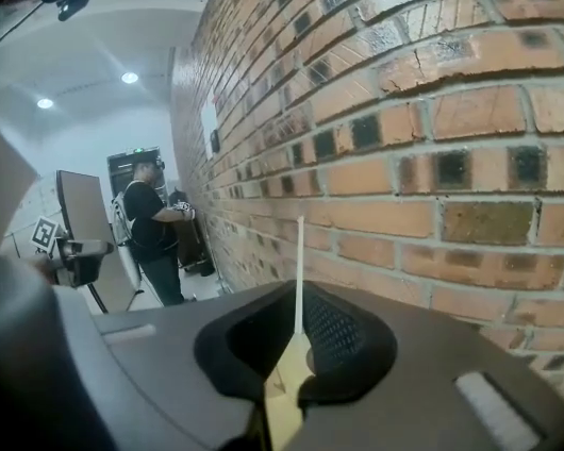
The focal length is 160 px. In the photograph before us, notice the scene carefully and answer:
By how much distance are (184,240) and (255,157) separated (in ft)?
8.29

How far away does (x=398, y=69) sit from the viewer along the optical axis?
10.3cm

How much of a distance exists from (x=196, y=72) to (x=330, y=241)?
129.4 centimetres

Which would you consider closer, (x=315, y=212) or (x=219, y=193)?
(x=315, y=212)

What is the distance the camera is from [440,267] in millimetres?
152

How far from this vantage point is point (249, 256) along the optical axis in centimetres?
75.9

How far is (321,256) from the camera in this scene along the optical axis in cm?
34.0

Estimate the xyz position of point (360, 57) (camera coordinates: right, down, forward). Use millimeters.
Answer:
(98, -220, 128)

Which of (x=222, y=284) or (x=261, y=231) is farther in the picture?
(x=222, y=284)

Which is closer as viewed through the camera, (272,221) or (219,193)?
(272,221)

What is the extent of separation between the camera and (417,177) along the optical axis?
5.64 inches

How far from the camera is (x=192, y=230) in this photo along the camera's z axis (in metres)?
2.49

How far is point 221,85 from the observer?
46.7 cm

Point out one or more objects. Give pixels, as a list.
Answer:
- card [298, 255]

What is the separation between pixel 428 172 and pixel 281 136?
278mm

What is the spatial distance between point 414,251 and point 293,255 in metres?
0.30

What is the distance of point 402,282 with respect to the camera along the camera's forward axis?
0.20 metres

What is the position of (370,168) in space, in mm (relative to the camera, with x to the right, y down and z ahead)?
(121, -76, 188)
